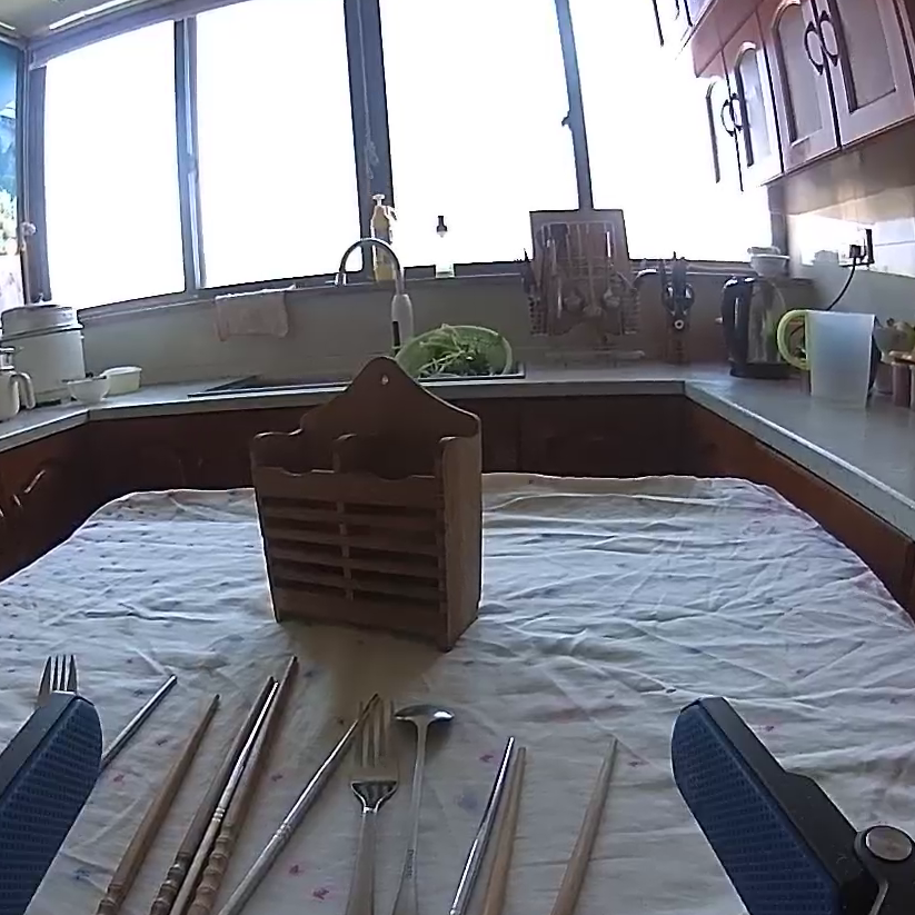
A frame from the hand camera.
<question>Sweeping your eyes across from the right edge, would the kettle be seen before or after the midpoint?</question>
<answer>Before</answer>
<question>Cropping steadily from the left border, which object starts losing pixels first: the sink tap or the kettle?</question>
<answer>The sink tap</answer>
